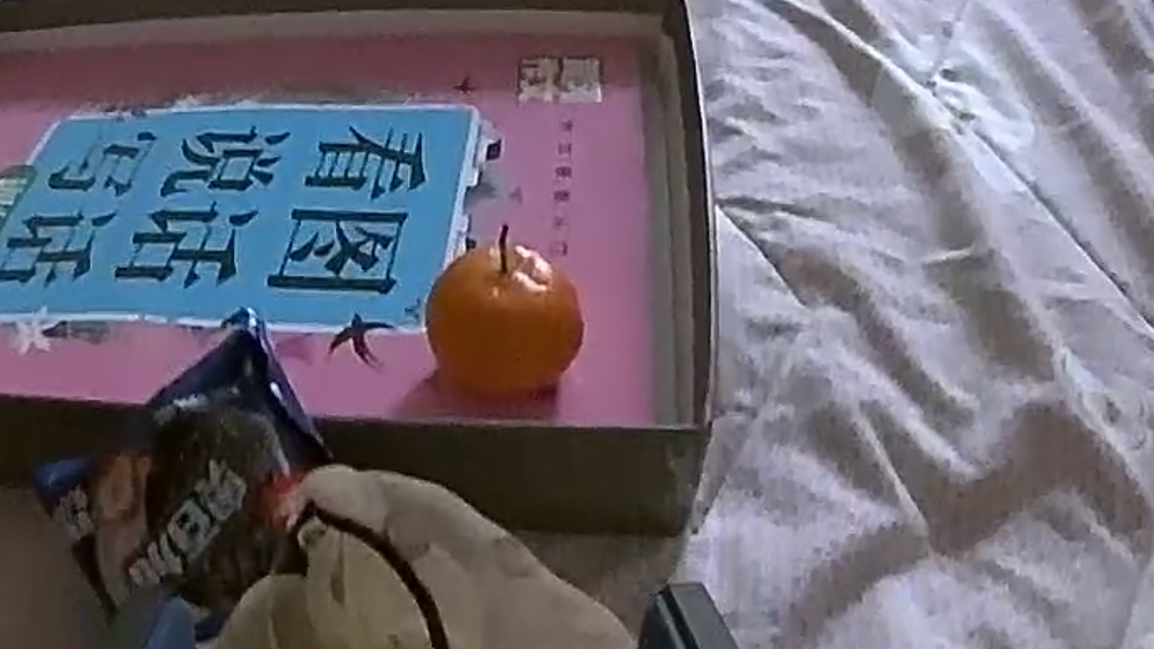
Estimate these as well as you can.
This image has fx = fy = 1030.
Passing an item from the spot of the orange at (504, 318) to the spot of the dark snack packet at (188, 500), which image direction does it move: left or right? left
Gust hitting the dark snack packet at (188, 500) on its outward-facing side: would it move left or right in the photo? right
